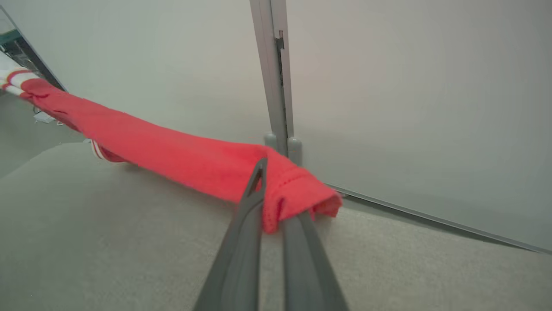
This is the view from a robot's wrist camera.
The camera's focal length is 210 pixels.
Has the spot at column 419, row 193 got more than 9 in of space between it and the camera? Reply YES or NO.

YES

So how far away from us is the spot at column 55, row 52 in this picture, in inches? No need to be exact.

26 in

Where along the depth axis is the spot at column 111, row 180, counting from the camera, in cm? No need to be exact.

37 cm

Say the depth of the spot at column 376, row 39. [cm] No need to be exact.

34 cm

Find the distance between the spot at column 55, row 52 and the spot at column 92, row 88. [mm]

150 mm

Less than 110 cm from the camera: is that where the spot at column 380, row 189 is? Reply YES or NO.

YES

